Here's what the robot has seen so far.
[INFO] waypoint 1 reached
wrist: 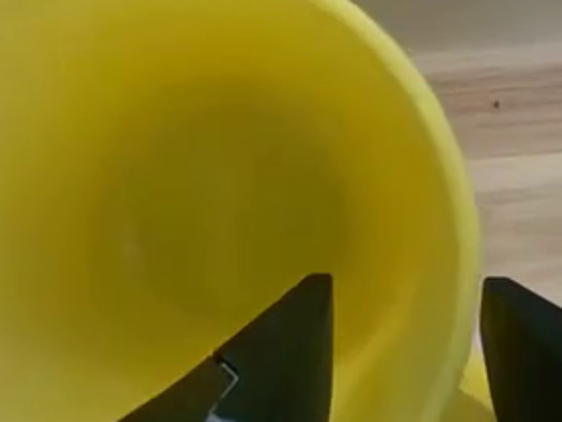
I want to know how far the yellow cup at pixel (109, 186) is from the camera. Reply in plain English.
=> From the viewpoint of this photo, the yellow cup at pixel (109, 186) is 147 millimeters away.
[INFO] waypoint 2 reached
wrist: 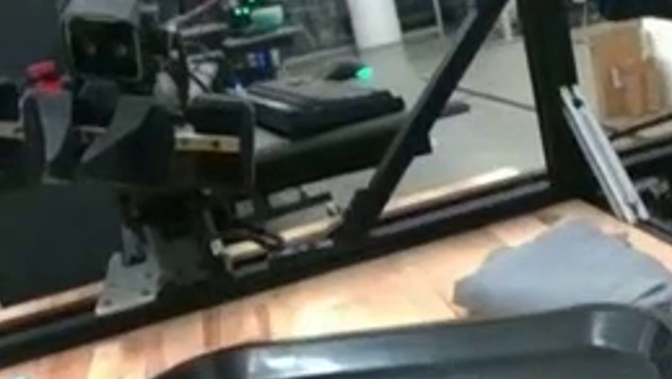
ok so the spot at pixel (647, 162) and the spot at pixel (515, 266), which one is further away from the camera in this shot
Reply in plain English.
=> In terms of distance to the camera, between the spot at pixel (647, 162) and the spot at pixel (515, 266) the larger belongs to the spot at pixel (647, 162).
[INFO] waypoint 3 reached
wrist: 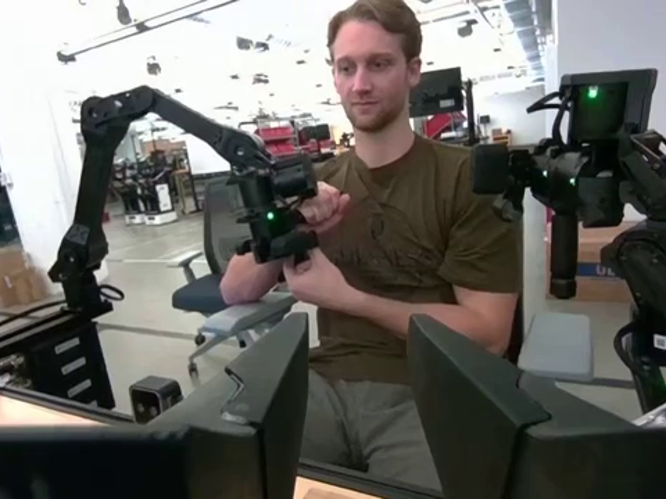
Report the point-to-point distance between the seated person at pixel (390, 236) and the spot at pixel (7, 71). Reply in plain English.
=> The distance of the seated person at pixel (390, 236) from the spot at pixel (7, 71) is about 3675 millimeters.
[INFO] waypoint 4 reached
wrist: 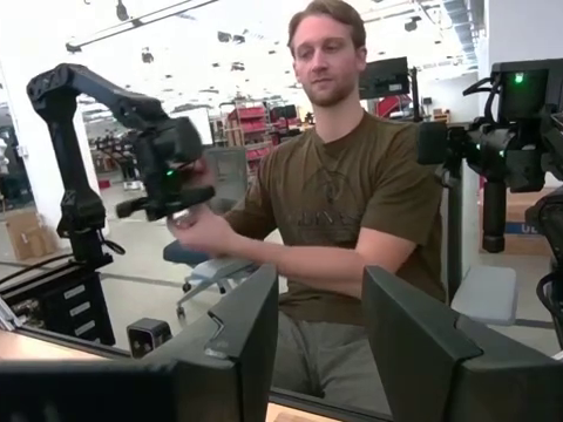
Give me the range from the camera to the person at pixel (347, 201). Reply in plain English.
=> The person at pixel (347, 201) is at a depth of 633 millimeters.
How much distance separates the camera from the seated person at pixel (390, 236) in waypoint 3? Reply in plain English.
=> The distance from the camera to the seated person at pixel (390, 236) in waypoint 3 is 640 millimeters.
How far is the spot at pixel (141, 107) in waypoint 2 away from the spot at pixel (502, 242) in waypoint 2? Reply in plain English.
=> distance from the spot at pixel (141, 107) in waypoint 2 to the spot at pixel (502, 242) in waypoint 2 is roughly 308 millimeters
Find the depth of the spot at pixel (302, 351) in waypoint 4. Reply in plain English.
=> The distance between the lens and the spot at pixel (302, 351) in waypoint 4 is 646 millimeters.
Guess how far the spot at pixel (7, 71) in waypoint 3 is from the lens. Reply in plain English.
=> The z-distance from the camera to the spot at pixel (7, 71) in waypoint 3 is 3113 millimeters.
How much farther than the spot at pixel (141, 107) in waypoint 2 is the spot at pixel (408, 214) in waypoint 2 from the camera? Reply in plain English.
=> Measured from the camera, the spot at pixel (408, 214) in waypoint 2 sits behind the spot at pixel (141, 107) in waypoint 2 by 209 millimeters.
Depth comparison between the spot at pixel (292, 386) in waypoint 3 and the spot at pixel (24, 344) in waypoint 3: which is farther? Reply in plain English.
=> Comparing how far the spot at pixel (292, 386) in waypoint 3 and the spot at pixel (24, 344) in waypoint 3 are from the camera, the farther is the spot at pixel (24, 344) in waypoint 3.
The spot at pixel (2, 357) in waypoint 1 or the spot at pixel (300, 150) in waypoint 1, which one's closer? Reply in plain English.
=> The spot at pixel (300, 150) in waypoint 1 and the spot at pixel (2, 357) in waypoint 1 differ in depth, and the closer of them is the spot at pixel (2, 357) in waypoint 1.
